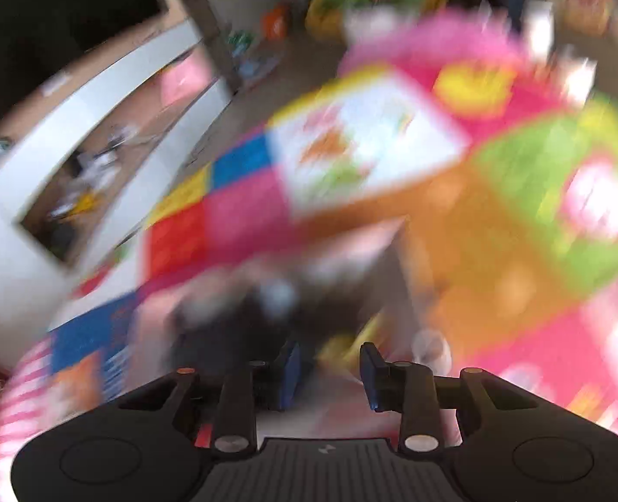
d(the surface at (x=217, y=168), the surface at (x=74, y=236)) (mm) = 1124
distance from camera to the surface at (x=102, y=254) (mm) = 1176
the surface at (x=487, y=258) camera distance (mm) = 236
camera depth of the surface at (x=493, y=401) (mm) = 66
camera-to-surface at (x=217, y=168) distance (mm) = 420
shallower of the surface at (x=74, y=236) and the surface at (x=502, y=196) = surface at (x=502, y=196)
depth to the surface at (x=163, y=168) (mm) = 1535
